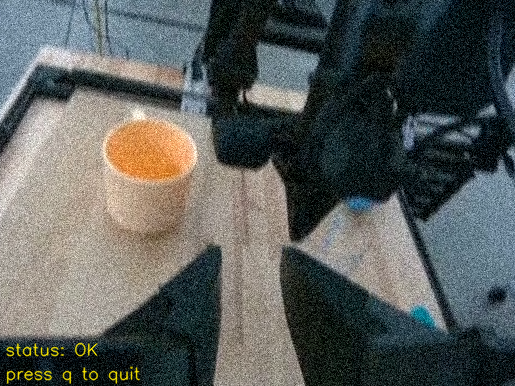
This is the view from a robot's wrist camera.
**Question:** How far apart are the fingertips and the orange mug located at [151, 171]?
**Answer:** 11.3 inches.

